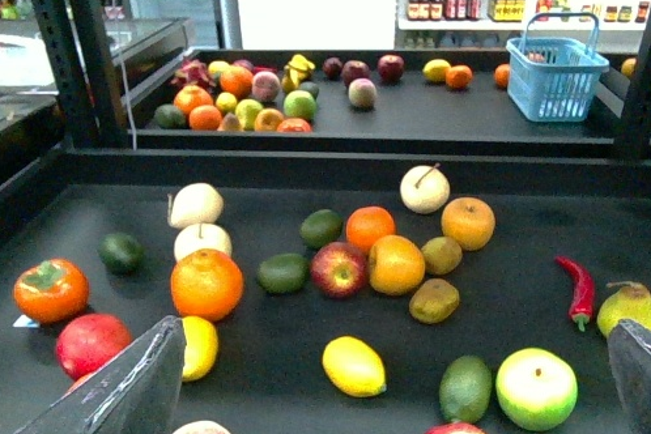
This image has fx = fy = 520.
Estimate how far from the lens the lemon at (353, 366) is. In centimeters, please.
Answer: 60.2
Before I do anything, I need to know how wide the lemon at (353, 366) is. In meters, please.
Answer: 0.088
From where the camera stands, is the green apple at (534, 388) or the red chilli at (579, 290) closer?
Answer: green apple
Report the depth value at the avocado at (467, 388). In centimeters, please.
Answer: 56.8
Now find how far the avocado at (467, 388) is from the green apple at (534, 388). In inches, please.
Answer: 2.7
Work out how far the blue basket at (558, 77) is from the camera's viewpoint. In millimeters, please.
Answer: 1309
